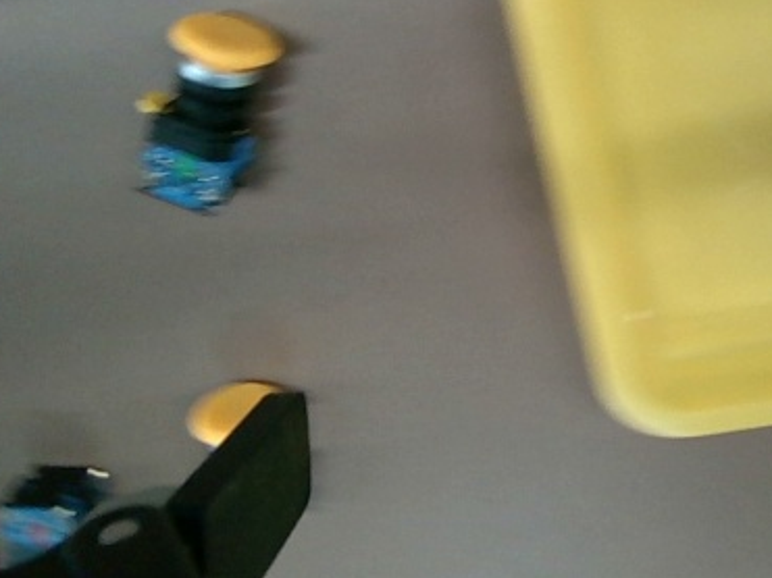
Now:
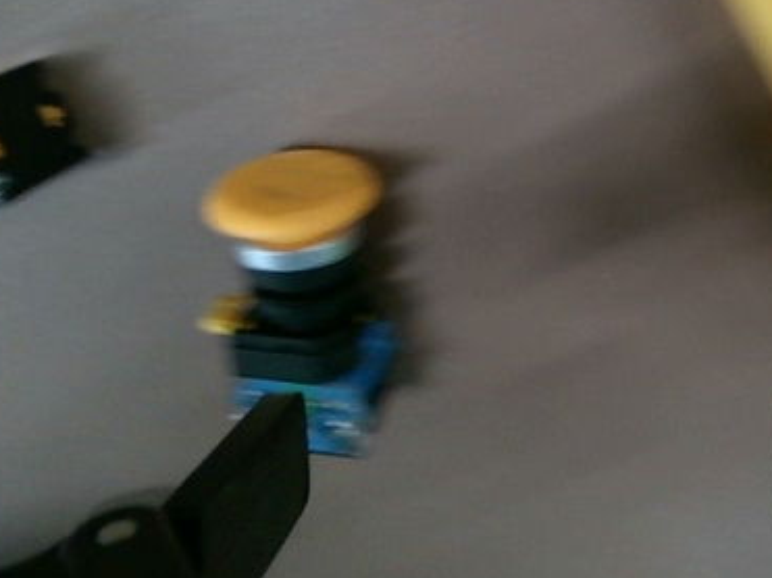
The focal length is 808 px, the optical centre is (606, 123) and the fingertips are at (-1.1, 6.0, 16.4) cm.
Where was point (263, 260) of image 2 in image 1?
[193, 74]
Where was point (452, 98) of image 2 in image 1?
[341, 17]
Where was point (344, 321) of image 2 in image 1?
[229, 129]
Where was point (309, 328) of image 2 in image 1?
[209, 123]
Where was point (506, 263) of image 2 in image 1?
[340, 130]
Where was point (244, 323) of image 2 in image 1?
[164, 109]
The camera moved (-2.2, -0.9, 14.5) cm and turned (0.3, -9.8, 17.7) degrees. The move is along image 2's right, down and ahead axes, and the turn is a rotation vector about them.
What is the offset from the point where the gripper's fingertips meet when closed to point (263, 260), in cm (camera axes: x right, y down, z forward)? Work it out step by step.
Match in image 1: (193, 74)
Lens distortion: small
Corrected for the turn = (193, 74) rotated by (-0.3, 9.8, -17.7) degrees = (358, 180)
Shift in x = 358 - 263 = 95 px
Pixels from centre = 358 - 606 = -248 px
Depth = (focal length × move right - pixels from centre × move ahead) / shift = (808 × (-2.2) - (-248) × 14.5) / 95 = (-1777.6 - (-3596)) / 95 = 1818.4 / 95 = 19.1 cm
Right of the camera = (x - centre x) × depth / focal length = (263 - 606) × 19.1 / 808 = -8.1 cm
Down from the camera = (y - centre y) × depth / focal length = (260 - 123) × 19.1 / 808 = 3.2 cm
From the fingertips = (right, down, depth) - fingertips = (-8.1, 3.2, 19.1) - (-1.1, 6.0, 16.4) = (-7.0, -2.8, 2.7) cm
Would closing now pinch that exact spot? no
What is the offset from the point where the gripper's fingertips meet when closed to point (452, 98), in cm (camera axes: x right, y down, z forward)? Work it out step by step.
Match in image 1: (341, 17)
Lens distortion: small, but the parallax is too slight for a reliable depth
Estimated depth ≈ 20.8 cm
Right of the camera = (x - centre x) × depth / focal length = (452 - 606) × 20.8 / 808 = -4.0 cm
Down from the camera = (y - centre y) × depth / focal length = (98 - 123) × 20.8 / 808 = -0.6 cm
From the fingertips = (right, down, depth) - fingertips = (-4.0, -0.6, 20.8) - (-1.1, 6.0, 16.4) = (-2.9, -6.6, 4.4) cm
Would closing now pinch that exact spot? no
